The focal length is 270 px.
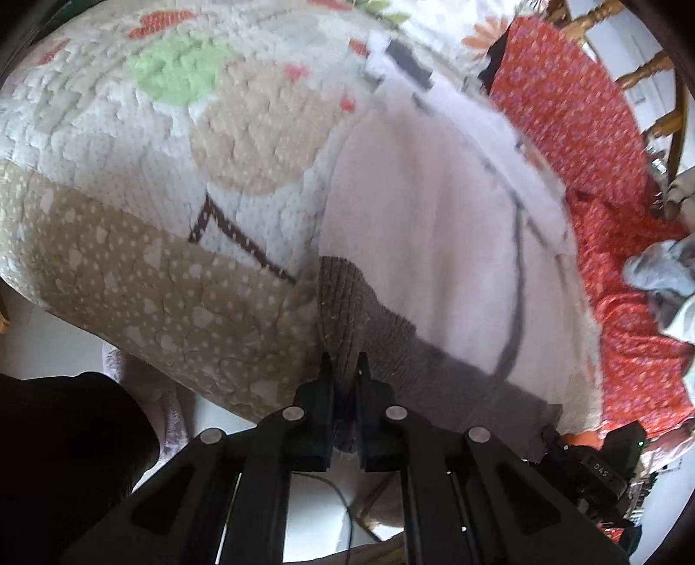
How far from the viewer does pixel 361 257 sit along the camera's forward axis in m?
0.149

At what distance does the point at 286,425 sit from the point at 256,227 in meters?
0.102

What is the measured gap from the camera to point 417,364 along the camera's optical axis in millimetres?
164

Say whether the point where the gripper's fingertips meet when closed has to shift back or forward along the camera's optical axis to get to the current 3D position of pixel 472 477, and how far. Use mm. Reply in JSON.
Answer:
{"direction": "back", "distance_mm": 80}

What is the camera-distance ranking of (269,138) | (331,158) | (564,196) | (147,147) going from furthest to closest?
1. (564,196)
2. (331,158)
3. (269,138)
4. (147,147)

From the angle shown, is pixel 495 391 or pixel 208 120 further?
pixel 495 391

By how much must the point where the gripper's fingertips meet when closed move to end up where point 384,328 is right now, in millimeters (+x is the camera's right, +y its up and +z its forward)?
(24, 13, 23)

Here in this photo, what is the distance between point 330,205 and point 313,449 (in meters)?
0.129

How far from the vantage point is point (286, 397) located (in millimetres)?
156

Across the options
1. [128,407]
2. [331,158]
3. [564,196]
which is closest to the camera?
[331,158]

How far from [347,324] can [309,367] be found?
0.045 m

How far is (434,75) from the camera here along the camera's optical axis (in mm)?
254

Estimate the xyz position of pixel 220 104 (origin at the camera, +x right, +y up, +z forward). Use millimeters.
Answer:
(-80, 120, 128)

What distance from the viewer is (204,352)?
0.141 m

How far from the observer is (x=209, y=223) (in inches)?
4.88

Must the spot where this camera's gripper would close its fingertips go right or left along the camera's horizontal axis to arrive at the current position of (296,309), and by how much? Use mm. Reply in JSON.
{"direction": "left", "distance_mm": 26}

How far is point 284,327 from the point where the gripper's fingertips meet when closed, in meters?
0.039

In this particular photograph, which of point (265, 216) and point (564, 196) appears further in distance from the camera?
point (564, 196)

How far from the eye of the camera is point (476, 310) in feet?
0.633

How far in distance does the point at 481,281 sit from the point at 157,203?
0.234m

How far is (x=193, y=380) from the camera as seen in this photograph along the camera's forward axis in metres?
0.149

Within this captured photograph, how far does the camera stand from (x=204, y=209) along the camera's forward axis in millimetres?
122

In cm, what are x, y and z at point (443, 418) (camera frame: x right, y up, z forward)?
(7.4, -9.6, 17.4)

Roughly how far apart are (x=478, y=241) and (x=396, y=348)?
125 millimetres

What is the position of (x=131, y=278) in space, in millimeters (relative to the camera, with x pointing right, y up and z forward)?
(-119, 7, 114)

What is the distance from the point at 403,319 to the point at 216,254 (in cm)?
11.5

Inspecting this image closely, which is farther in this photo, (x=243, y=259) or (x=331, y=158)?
(x=331, y=158)
